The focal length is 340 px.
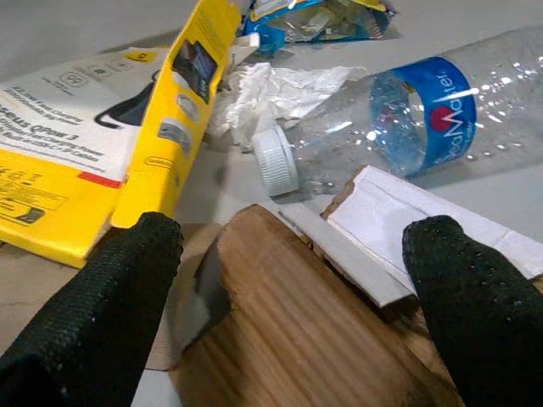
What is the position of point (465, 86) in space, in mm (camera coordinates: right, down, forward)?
(80, -47, 142)

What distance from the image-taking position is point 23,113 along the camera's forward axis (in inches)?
6.36

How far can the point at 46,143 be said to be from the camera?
15.0cm

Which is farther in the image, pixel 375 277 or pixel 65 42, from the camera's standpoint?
pixel 65 42

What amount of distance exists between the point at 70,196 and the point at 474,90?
0.167 m

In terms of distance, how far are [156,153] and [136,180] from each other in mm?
16

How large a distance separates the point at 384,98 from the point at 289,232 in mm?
71

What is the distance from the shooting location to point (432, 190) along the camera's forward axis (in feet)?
0.512

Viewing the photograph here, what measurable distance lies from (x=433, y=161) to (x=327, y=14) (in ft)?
0.688

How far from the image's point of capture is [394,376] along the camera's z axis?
80 mm

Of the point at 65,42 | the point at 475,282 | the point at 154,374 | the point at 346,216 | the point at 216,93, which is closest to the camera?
the point at 475,282

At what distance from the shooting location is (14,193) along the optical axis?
126mm

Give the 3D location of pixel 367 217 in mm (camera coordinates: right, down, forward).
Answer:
(35, 7, 128)

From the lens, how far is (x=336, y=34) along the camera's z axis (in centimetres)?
31.2

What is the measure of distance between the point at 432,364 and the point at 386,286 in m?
0.022

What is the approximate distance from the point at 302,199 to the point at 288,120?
0.064 meters

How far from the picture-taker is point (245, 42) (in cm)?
25.6

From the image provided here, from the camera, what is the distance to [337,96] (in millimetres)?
160

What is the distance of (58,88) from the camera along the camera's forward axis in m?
0.188

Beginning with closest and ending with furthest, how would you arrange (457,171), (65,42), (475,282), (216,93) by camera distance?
(475,282) → (457,171) → (216,93) → (65,42)

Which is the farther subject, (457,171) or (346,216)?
(457,171)

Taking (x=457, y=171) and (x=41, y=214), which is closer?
(x=41, y=214)

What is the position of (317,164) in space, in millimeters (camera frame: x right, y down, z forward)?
(19, -16, 149)
